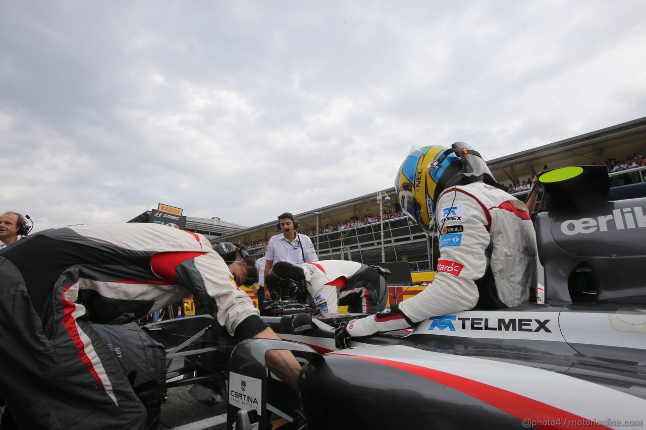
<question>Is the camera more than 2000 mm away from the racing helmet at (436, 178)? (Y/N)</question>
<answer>N.</answer>
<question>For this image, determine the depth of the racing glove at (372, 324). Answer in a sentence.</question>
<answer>The depth is 1132 mm.</answer>
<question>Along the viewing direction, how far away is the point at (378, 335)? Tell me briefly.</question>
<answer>1152 mm from the camera.</answer>
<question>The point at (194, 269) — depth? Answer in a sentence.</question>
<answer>It's roughly 1058 mm from the lens.</answer>
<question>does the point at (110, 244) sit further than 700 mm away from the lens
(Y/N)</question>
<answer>Y.</answer>
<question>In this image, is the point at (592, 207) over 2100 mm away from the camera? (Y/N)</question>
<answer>N.</answer>
